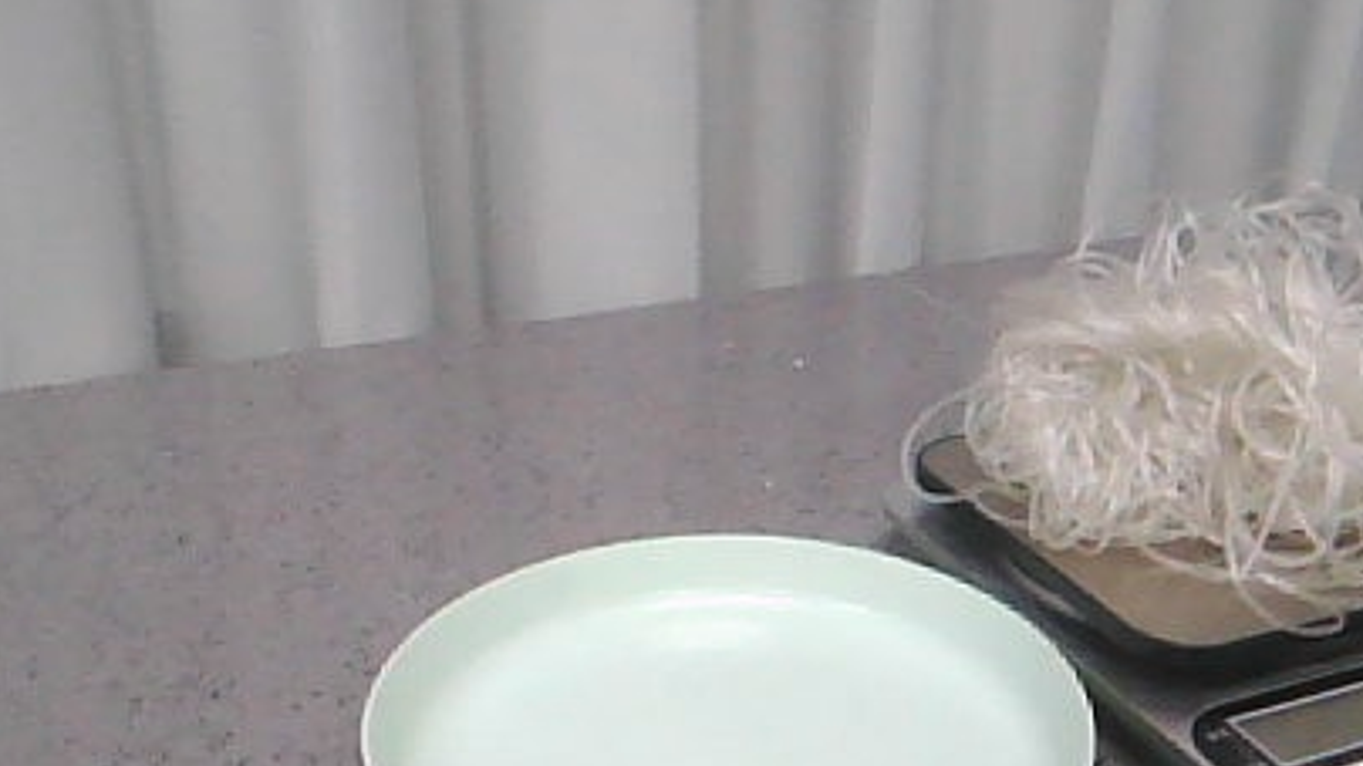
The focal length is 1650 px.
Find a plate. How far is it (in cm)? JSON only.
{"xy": [727, 693], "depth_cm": 45.7}
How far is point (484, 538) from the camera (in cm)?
55.4
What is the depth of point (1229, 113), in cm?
89.7
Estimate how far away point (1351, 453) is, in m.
0.43
